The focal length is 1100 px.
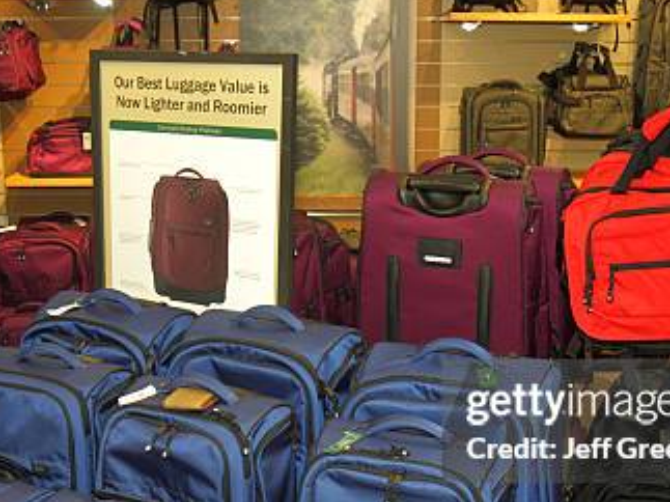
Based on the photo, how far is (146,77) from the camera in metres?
3.24

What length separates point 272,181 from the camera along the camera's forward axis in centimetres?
309

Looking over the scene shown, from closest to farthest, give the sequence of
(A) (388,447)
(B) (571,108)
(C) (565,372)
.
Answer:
(A) (388,447), (C) (565,372), (B) (571,108)

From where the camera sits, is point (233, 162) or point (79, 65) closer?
point (233, 162)

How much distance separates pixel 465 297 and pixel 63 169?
9.71 feet

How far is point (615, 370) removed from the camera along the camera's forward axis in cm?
303

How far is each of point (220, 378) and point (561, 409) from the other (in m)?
0.80

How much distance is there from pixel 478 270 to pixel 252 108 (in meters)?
0.78

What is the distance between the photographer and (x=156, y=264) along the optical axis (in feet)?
10.8

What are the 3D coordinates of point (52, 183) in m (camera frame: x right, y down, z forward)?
(-1.39, -0.33, 5.41)

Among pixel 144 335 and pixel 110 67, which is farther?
pixel 110 67

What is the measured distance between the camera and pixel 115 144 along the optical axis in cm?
332

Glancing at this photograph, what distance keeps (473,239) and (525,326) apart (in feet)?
0.98

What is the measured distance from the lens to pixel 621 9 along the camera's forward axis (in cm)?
580

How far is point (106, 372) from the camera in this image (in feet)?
8.25

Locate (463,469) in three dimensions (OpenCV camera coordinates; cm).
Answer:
(24, 41, 206)

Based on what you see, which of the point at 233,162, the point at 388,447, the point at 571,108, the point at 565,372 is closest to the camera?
the point at 388,447

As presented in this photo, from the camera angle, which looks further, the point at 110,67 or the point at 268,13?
the point at 268,13

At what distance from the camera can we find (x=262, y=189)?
310 centimetres

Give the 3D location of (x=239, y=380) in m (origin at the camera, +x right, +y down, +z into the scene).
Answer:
(-0.22, 0.30, 2.56)

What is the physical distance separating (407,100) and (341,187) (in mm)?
598

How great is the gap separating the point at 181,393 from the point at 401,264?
101 centimetres

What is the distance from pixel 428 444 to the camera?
2148 mm
